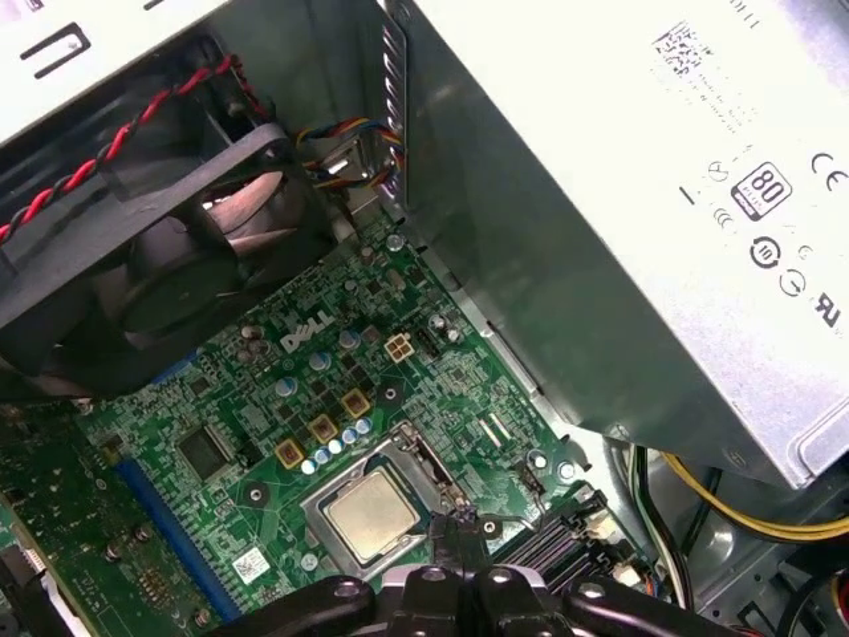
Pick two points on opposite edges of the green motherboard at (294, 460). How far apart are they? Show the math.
Real span ≈ 18.0 cm
Edge pixels: (67, 587), (491, 351)
Span in pixels = √((491 − 67)² + (587 − 351)²) = 485 px
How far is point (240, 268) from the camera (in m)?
0.182
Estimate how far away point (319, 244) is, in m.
0.184
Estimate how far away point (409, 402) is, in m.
0.243
